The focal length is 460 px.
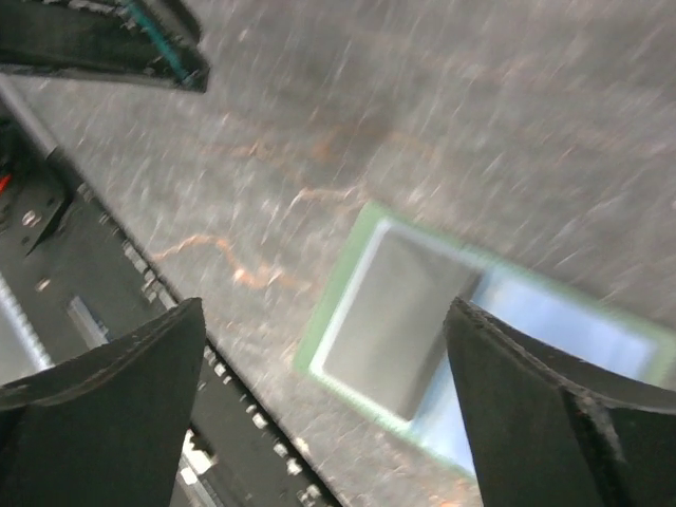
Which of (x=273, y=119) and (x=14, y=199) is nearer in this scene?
(x=273, y=119)

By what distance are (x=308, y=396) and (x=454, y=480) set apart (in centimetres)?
8.8

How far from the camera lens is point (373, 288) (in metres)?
0.245

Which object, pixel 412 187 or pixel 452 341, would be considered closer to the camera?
pixel 452 341

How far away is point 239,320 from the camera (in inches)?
11.22

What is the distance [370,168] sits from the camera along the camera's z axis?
260 mm

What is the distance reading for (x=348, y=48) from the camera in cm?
27.3

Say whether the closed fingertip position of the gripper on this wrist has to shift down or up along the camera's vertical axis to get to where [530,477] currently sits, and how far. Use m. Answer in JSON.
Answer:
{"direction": "down", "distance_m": 0.026}

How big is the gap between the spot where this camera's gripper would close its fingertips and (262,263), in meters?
0.140

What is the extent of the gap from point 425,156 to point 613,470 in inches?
8.00

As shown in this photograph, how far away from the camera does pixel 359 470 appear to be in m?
0.246

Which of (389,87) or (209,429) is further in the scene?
(209,429)

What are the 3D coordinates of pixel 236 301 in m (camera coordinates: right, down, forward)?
(-0.064, 0.030, 0.287)

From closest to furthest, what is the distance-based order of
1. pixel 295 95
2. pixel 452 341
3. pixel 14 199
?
pixel 452 341 → pixel 295 95 → pixel 14 199

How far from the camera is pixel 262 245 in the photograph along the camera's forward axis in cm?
28.4

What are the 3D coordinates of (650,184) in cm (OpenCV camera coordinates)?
(14.0, -3.1, 20.6)

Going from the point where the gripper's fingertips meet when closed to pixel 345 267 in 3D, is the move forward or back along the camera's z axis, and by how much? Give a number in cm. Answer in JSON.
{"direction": "forward", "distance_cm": 10.8}

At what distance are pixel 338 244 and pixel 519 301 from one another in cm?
10.1

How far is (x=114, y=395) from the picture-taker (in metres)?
0.085

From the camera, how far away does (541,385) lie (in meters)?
0.083

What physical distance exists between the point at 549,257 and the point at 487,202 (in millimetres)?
40

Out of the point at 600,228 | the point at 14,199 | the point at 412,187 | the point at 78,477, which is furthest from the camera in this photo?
the point at 14,199

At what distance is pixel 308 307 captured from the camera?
26.8cm

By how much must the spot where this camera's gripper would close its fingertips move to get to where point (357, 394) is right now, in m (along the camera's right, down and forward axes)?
(0.015, 0.058, 0.095)

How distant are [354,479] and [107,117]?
0.314m

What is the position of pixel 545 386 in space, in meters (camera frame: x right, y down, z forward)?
(0.037, 0.024, 0.082)

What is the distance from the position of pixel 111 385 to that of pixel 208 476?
0.233m
